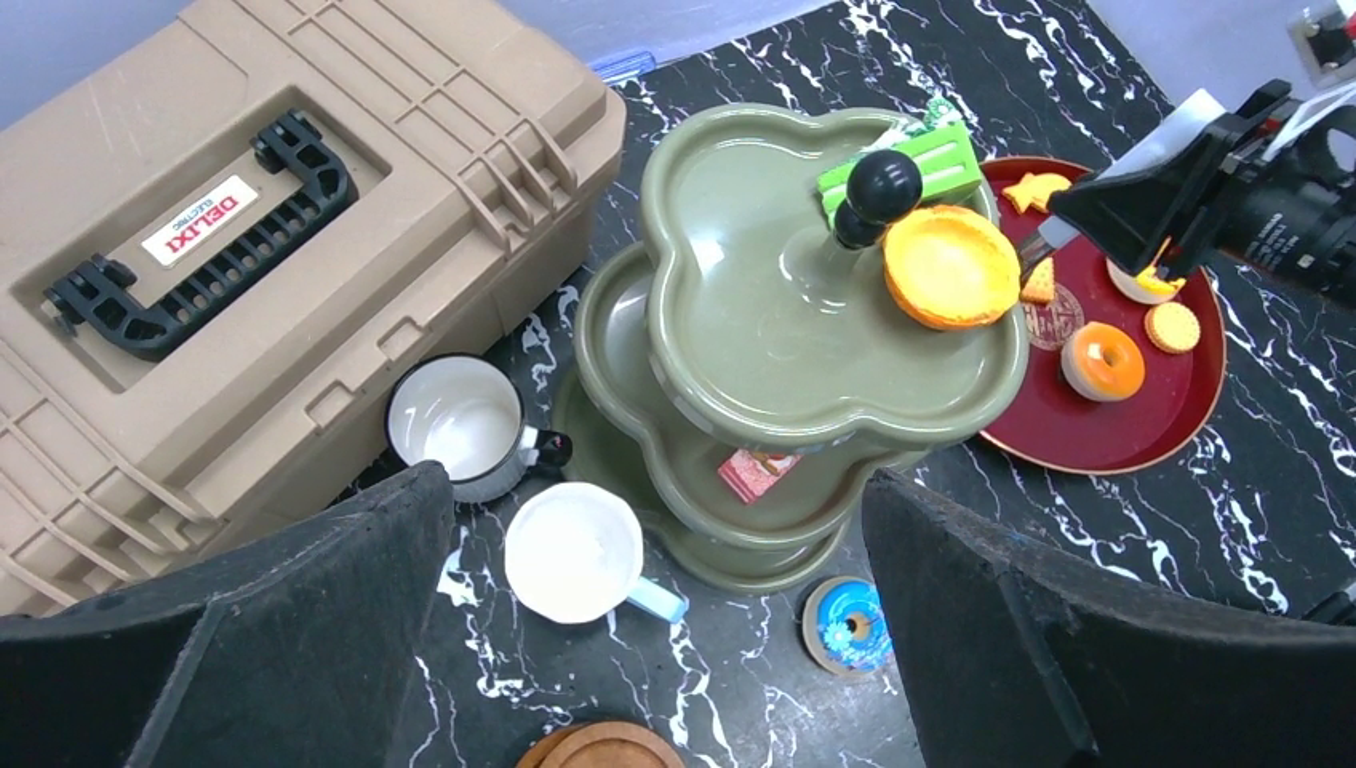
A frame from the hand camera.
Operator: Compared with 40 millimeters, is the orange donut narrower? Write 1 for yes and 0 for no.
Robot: 0
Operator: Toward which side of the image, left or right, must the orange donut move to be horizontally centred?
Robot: left
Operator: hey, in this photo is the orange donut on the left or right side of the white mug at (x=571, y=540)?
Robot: right
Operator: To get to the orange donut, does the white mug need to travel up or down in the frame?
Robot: up
